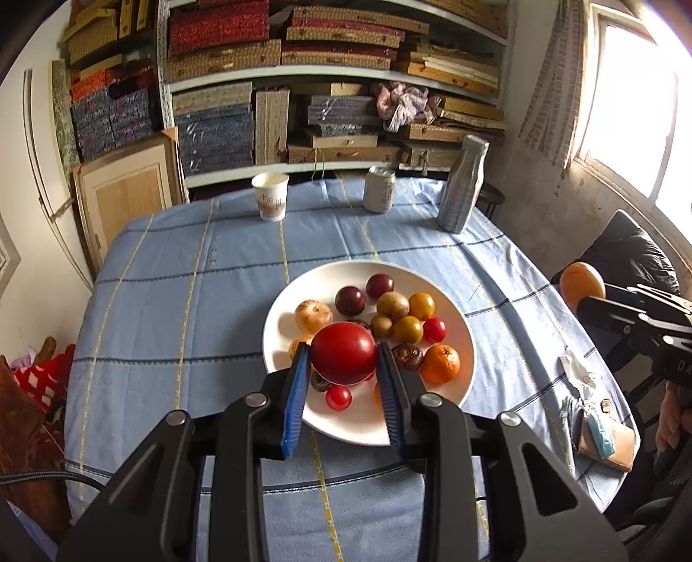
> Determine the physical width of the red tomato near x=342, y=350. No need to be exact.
3 centimetres
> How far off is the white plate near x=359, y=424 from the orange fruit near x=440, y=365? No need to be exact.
11 centimetres
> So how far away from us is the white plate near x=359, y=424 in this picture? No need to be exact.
25 centimetres
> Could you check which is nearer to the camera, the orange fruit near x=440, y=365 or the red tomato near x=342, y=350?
the red tomato
